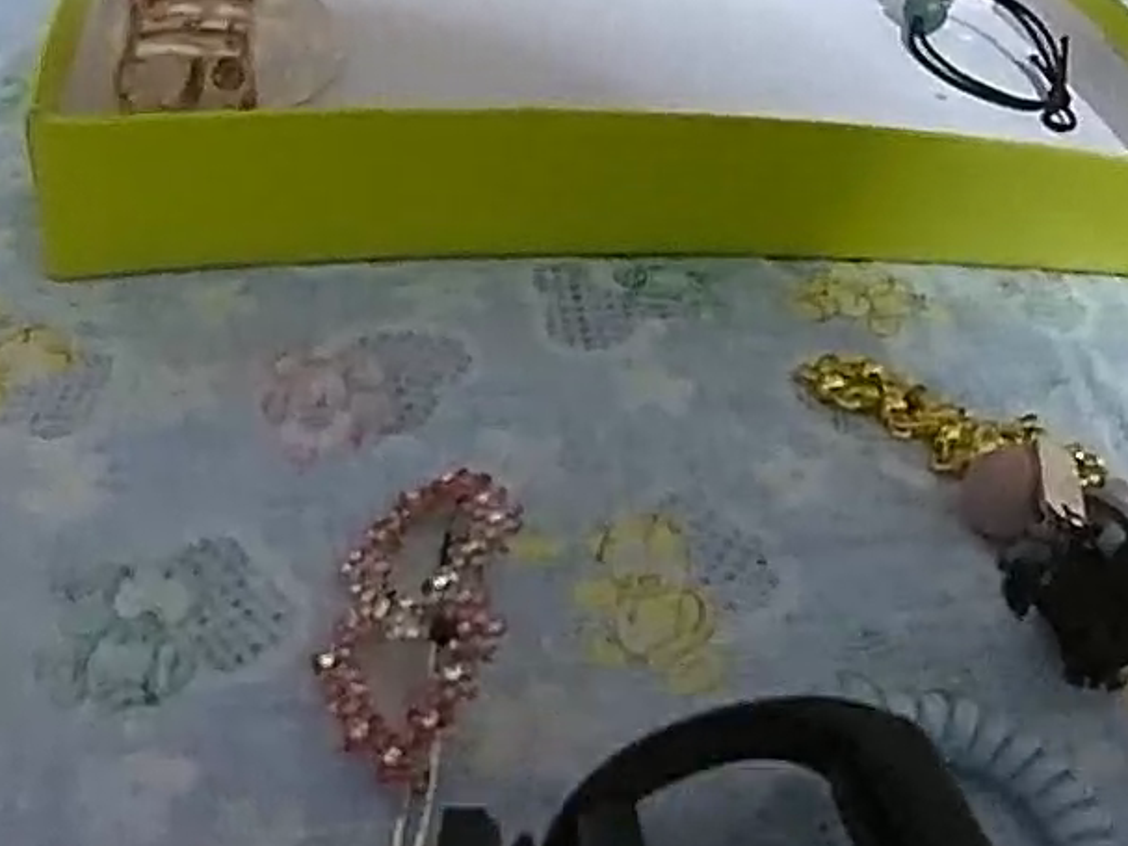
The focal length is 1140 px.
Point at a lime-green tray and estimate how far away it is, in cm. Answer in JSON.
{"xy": [662, 190], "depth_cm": 20.1}
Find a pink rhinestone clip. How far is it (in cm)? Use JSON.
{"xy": [411, 627], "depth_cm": 15.3}
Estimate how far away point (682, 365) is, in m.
0.194
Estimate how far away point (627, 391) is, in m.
0.188
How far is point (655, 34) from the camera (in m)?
0.273
